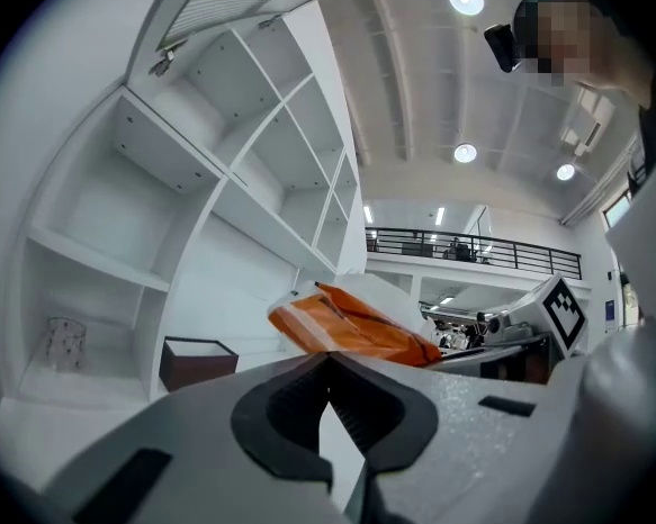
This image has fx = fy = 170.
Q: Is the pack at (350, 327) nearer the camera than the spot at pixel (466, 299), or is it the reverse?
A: the pack at (350, 327)
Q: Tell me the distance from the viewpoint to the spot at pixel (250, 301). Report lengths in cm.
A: roughly 70.1 cm
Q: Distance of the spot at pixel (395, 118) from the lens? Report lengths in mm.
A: roughly 3896 mm
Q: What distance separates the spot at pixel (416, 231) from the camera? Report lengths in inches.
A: roughly 176.8 in
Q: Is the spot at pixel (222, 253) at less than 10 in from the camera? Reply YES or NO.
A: NO
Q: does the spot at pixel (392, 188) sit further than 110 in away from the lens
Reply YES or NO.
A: YES
